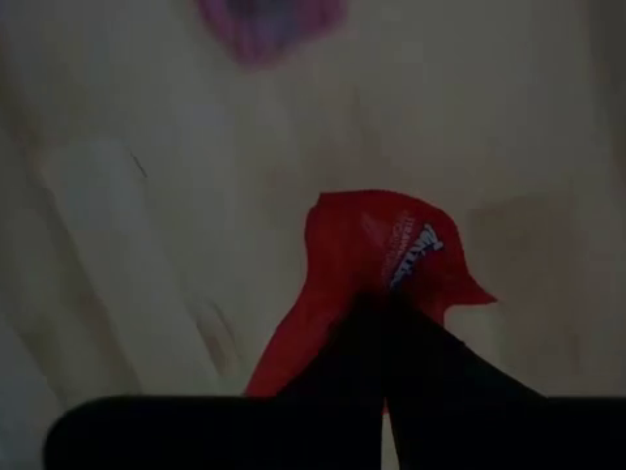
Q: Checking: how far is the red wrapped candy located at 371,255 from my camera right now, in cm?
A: The depth is 10.0 cm.
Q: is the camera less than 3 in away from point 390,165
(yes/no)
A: no
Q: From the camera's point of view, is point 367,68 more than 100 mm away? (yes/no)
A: yes
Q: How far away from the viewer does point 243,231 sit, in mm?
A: 198 mm.
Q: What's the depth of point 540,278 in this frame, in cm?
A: Its depth is about 18.7 cm.
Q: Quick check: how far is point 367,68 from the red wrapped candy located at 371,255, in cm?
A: Best guess: 10.4 cm.
